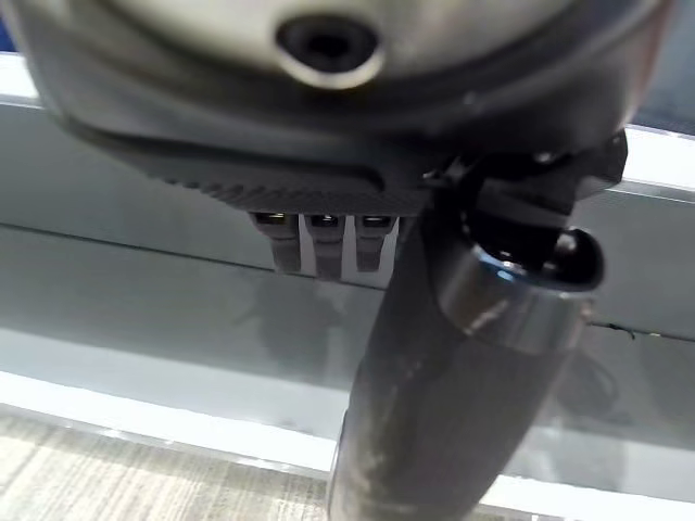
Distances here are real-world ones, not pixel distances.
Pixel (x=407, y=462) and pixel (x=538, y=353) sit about 1.4 in from each other.
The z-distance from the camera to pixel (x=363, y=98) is 1.9 in.
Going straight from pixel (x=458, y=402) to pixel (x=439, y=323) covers 0.6 in.
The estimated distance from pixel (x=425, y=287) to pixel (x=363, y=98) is 1.3 in.
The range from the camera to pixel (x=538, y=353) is 2.3 in.
